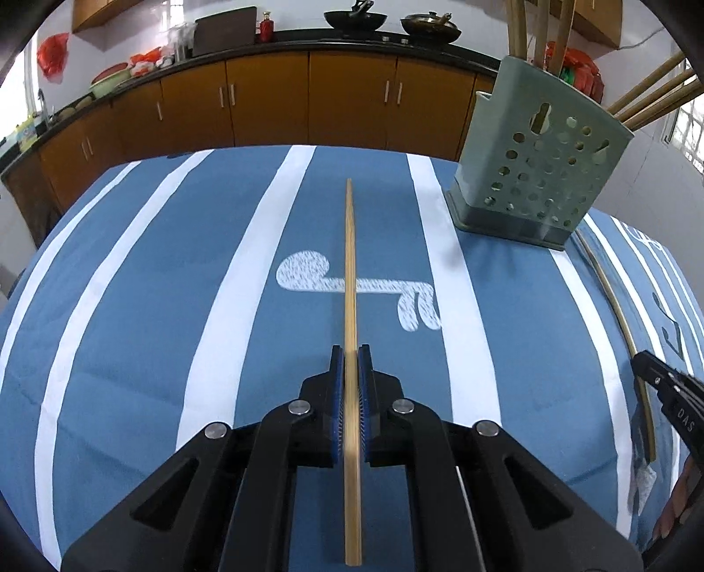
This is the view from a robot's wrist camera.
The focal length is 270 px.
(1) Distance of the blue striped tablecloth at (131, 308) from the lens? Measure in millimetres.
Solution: 136
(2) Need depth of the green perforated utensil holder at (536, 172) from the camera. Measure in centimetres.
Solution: 15.3
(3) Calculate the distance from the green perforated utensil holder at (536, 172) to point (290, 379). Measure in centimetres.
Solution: 21.2
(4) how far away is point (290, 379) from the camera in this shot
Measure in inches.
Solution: 4.8
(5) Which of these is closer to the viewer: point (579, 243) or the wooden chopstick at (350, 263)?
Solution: wooden chopstick at (350, 263)
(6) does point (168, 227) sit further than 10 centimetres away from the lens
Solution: Yes
